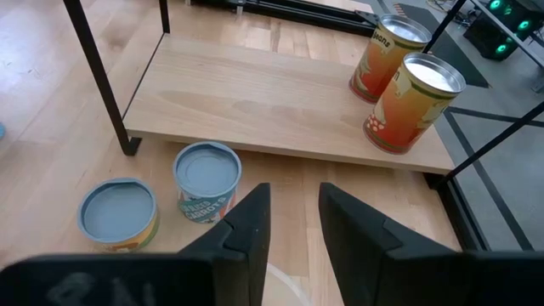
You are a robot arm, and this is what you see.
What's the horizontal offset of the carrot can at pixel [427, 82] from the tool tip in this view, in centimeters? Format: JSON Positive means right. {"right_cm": 14.5}
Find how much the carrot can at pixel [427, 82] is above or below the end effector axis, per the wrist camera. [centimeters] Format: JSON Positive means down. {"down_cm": -2.6}
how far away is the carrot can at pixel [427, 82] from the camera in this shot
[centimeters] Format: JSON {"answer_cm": 27.4}
